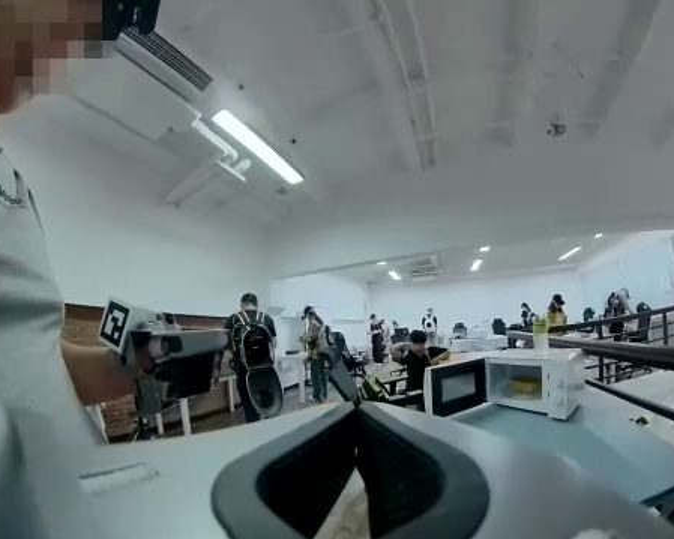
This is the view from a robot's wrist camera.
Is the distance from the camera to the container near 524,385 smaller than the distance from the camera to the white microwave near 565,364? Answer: no
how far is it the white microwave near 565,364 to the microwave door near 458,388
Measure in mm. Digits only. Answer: 500
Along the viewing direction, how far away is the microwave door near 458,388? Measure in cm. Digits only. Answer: 92.4
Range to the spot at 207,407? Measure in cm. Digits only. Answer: 277.6
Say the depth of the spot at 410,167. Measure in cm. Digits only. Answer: 316.8
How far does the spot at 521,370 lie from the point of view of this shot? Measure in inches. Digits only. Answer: 38.1
